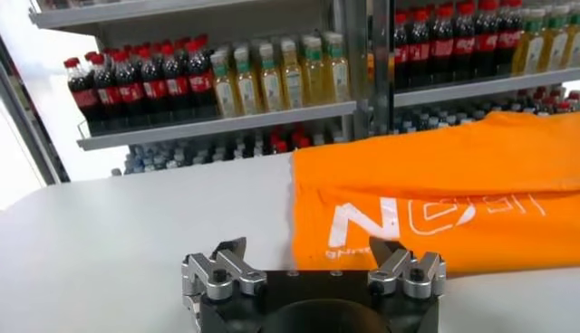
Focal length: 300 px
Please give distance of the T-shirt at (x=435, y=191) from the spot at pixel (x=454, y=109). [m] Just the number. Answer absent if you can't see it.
1.063
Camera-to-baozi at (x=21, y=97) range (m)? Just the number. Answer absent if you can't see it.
absent
